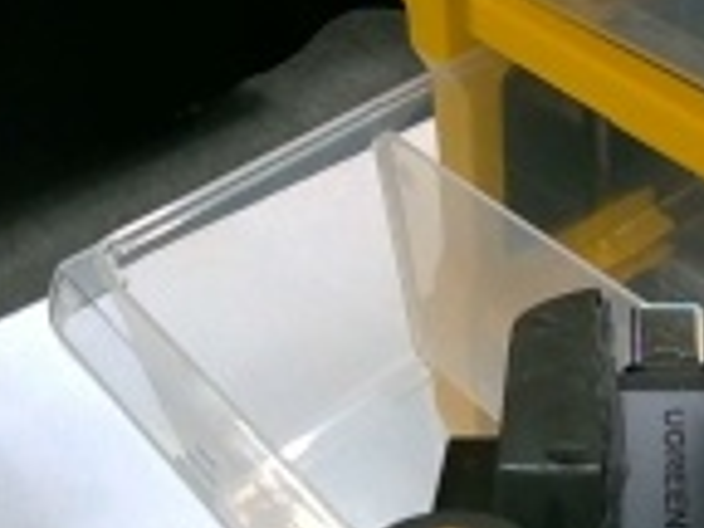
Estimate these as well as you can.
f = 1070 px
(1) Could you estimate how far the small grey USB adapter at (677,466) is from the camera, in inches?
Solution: Around 3.6 inches.
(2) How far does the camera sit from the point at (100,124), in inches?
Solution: Somewhere near 62.0 inches.
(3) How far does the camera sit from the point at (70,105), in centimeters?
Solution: Its depth is about 150.6 centimeters.
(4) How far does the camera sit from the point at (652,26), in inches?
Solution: It's about 8.0 inches away.
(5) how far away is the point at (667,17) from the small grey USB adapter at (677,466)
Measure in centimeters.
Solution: My estimate is 12.9 centimeters.
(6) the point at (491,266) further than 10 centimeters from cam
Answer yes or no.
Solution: Yes.
